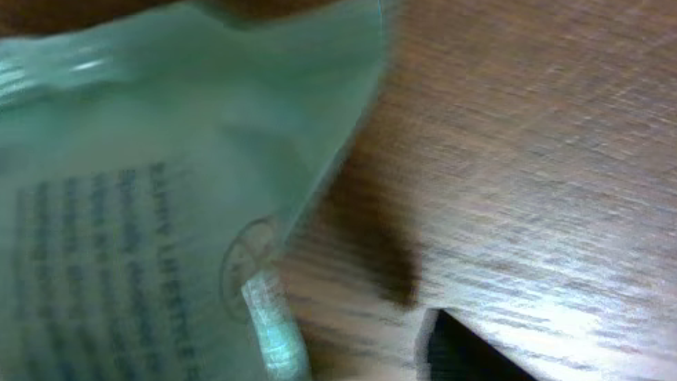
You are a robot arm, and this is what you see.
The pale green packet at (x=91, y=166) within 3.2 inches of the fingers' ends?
Yes
